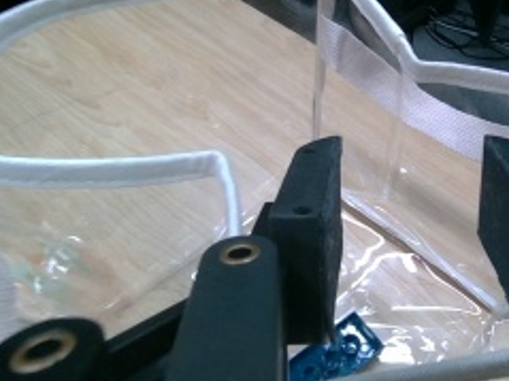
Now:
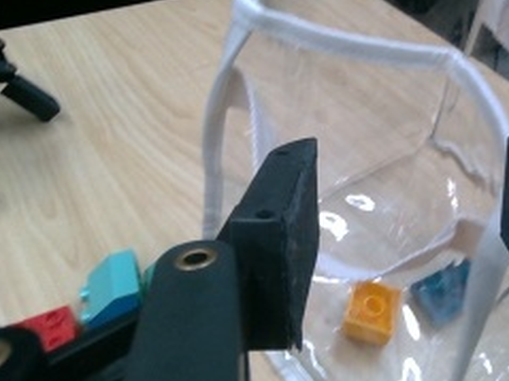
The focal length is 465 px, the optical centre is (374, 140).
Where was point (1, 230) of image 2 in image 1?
out of view
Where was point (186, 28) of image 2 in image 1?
[10, 71]
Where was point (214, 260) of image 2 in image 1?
on the gripper
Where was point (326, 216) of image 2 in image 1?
[179, 293]
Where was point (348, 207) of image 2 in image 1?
hidden
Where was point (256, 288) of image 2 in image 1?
on the gripper
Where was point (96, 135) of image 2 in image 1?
out of view
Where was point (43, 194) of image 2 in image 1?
out of view
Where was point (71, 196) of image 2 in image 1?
out of view
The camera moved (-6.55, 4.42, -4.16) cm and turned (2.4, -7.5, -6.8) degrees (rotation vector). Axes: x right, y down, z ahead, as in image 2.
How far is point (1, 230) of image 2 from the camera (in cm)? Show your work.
Match in image 1: out of view, so can't triangulate
Estimated depth ~ 31.4 cm
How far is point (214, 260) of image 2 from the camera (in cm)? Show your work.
Match in image 1: it moves with the camera, so can't triangulate
Estimated depth ~ 6.5 cm
